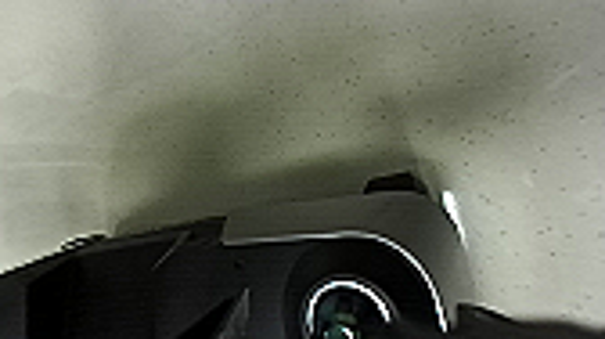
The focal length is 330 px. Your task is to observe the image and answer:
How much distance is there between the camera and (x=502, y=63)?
42.6 cm

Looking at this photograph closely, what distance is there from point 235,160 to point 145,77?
0.886 ft

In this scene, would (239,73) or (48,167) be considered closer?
(239,73)

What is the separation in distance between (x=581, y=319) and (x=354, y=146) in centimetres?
34.1

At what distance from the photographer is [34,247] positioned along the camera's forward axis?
2.611 ft

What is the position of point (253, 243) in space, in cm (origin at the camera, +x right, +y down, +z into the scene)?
(-3.5, 5.5, 24.1)

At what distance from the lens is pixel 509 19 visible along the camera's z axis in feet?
1.40

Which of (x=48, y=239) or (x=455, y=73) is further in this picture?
(x=48, y=239)

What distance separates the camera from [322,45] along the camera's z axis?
1.702ft

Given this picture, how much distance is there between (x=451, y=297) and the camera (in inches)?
7.74

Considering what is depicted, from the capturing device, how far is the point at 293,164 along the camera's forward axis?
1.758 feet

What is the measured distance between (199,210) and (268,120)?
8.42 inches

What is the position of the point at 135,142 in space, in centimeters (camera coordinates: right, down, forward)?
(-34.0, -5.4, 66.4)

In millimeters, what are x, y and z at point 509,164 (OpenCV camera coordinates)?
(259, -6, 406)

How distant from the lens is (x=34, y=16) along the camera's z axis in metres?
0.79

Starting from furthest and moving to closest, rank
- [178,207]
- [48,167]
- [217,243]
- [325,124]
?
[48,167] > [178,207] > [325,124] > [217,243]

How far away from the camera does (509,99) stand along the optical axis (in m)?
0.42

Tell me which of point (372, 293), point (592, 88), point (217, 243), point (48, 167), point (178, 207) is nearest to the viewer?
point (372, 293)

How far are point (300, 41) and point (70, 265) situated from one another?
450 mm

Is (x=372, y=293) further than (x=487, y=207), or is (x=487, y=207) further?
(x=487, y=207)

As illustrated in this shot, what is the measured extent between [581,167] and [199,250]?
427 mm

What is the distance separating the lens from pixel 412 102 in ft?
1.54

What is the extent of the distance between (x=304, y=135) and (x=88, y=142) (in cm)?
51.0
